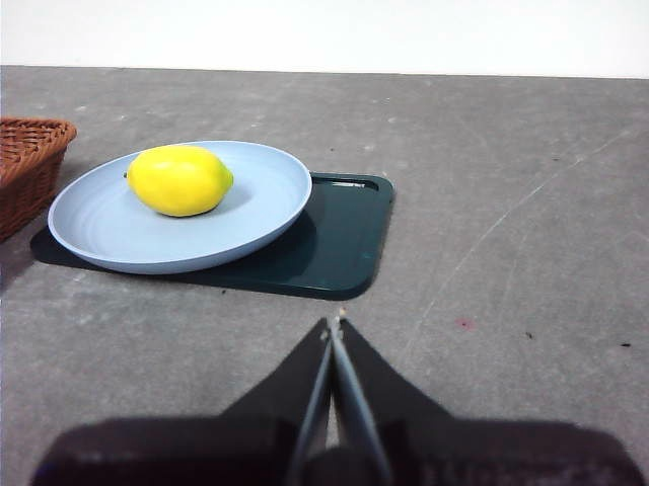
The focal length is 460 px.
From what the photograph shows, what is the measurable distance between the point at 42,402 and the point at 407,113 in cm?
47.9

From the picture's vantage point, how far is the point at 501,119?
54.1cm

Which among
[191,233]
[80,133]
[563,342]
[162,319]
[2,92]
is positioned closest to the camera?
[563,342]

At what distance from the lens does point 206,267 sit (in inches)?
12.68

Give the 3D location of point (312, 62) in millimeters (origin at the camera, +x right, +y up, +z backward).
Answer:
(-31, 286, -729)

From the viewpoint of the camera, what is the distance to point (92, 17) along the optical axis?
75.6 cm

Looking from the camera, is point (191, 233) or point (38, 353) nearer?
point (38, 353)

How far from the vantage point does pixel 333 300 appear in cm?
30.2

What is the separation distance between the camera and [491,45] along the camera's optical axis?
665 mm

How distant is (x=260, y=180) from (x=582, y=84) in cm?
49.4

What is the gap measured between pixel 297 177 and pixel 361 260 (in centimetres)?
10.5

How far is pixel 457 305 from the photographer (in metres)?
0.293

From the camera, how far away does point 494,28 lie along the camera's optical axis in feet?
2.142

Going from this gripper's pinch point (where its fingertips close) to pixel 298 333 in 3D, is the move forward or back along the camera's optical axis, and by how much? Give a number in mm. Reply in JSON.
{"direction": "forward", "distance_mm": 155}

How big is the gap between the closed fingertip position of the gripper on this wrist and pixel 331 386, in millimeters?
10

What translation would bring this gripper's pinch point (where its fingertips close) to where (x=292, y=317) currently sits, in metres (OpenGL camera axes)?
(-0.026, -0.019, -0.167)

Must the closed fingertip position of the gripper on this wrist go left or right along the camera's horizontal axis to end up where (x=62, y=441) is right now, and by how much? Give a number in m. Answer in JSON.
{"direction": "left", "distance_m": 0.033}

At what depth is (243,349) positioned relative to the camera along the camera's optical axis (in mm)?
270

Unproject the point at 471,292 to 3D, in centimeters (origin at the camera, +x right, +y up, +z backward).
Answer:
(9.1, -3.3, -30.3)

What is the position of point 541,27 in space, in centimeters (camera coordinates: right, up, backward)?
(29.0, 29.9, -64.0)

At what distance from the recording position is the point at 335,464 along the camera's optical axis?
0.114 meters

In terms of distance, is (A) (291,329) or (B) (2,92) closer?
(A) (291,329)

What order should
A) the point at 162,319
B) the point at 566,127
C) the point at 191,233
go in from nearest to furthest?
1. the point at 162,319
2. the point at 191,233
3. the point at 566,127

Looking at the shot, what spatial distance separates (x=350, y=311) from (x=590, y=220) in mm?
215

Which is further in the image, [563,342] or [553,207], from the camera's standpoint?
[553,207]

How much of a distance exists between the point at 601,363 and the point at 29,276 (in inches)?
14.82

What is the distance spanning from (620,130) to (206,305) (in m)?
0.475
